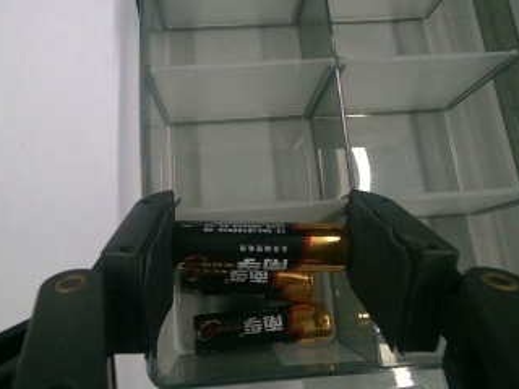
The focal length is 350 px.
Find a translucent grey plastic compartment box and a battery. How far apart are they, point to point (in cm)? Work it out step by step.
Translucent grey plastic compartment box: at (315, 98), depth ≈ 13.9 cm
Battery: at (248, 247), depth ≈ 8.5 cm
Difference in the image plane ≈ 5.9 cm
Depth difference = 13.9 - 8.5 = 5.4 cm
Total distance = √(difference in the image plane² + depth difference²) = √(5.9² + 5.4²) = 8.0 cm
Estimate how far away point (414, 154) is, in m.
0.15
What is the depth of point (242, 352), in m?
0.12
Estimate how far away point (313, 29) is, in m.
0.14
